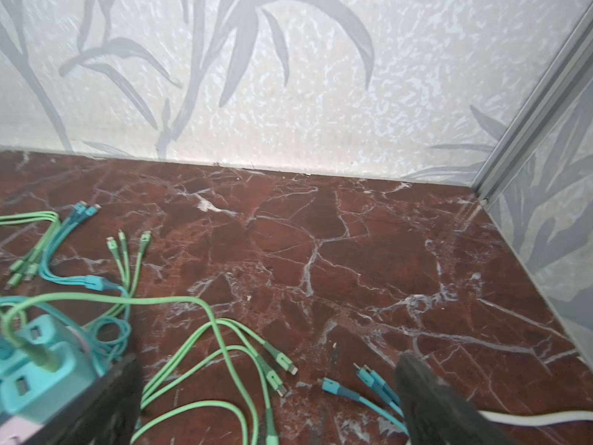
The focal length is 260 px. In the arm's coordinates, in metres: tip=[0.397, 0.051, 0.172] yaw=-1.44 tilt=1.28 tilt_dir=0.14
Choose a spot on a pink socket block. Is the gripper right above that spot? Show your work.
Pink socket block: pixel (9, 429)
Spot straight below the gripper: (267, 444)
Gap right in the picture ≈ -0.191 m
Gap up in the picture ≈ 0.005 m
Picture right, in the arm's axes = (cos(yaw), sin(yaw)) = (cos(-1.44), sin(-1.44)) = (0.130, -0.991)
Picture up, in the arm's axes = (-sin(yaw), cos(yaw)) = (0.991, 0.130)
Move = gap right × picture right + gap up × picture up = -0.191 × (0.130, -0.991) + 0.005 × (0.991, 0.130) = (-0.020, 0.190) m
Goal = tip + move = (0.397, 0.051) + (-0.020, 0.190) = (0.377, 0.241) m
Length of the move = √((-0.020)² + 0.190²) = 0.191 m
Lined up (within 0.02 m)? 0.191 ≥ 0.02, so no
